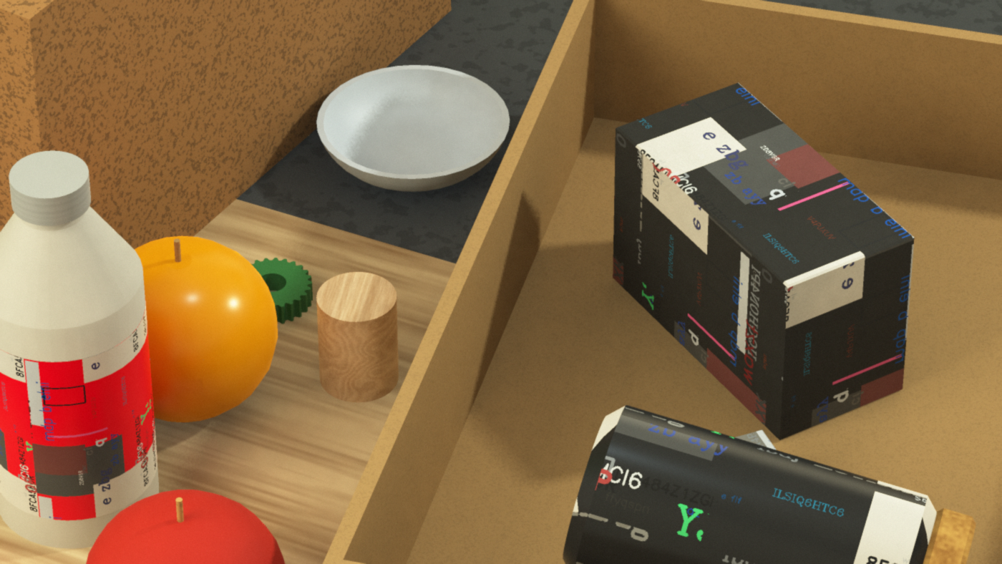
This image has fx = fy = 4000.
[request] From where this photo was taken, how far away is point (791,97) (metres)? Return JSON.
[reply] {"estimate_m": 1.8}
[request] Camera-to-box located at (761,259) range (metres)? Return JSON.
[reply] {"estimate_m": 1.6}
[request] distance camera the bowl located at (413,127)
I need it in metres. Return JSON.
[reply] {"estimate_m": 1.8}
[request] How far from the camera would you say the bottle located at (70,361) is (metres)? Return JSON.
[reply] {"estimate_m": 1.5}
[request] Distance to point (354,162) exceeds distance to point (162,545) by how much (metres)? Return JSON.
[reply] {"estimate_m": 0.3}
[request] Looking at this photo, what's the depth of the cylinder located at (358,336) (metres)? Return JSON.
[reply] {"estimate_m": 1.6}
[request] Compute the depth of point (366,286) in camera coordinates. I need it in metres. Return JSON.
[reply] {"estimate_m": 1.6}
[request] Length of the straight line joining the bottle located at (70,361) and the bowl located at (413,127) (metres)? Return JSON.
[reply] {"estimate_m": 0.3}
